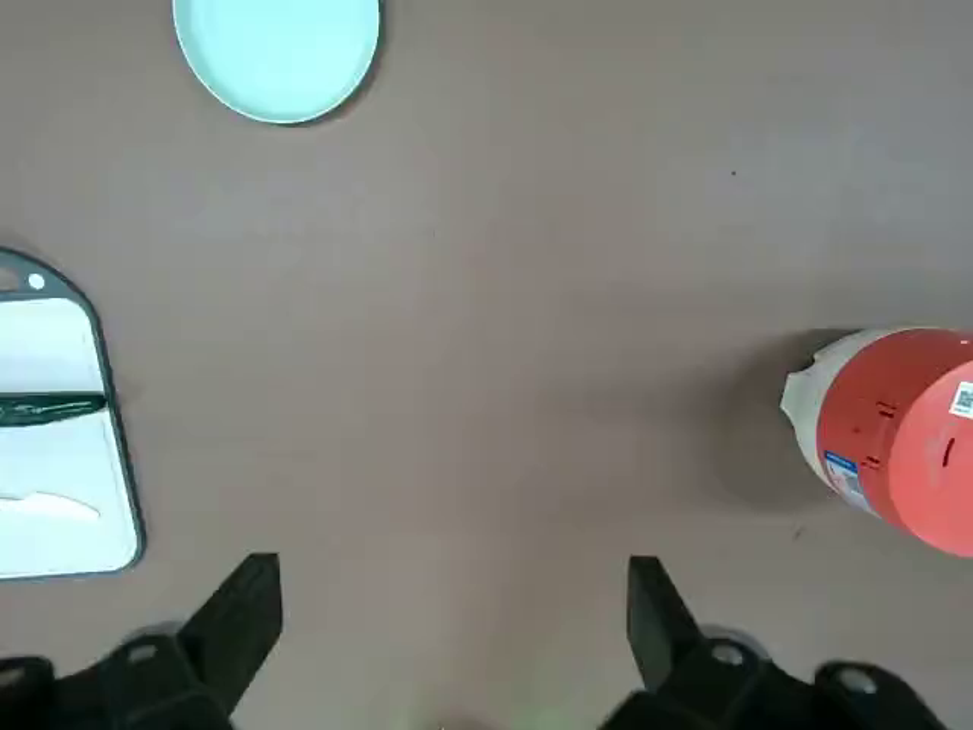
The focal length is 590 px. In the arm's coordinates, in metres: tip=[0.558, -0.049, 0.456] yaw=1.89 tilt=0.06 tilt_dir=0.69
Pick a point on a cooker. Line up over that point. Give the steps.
Cooker: at (897, 441)
Where the gripper would land: (479, 342)
Error right in the picture ≈ 0.322 m
Error up in the picture ≈ -0.056 m
Picture right, in the arm's axes = (cos(yaw), sin(yaw)) = (cos(1.89), sin(1.89)) = (-0.314, 0.949)
Picture up, in the arm's axes = (-sin(yaw), cos(yaw)) = (-0.949, -0.314)
Move = error right * picture right + error up * picture up = 0.322 * (-0.314, 0.949) + (-0.056) * (-0.949, -0.314) = (-0.048, 0.323) m
New position = tip + move = (0.558, -0.049) + (-0.048, 0.323) = (0.510, 0.274) m
Length of the move = sqrt((-0.048)^2 + 0.323^2) = 0.327 m
Lined up before the move (within 0.02 m)? 0.327 >= 0.02, so no
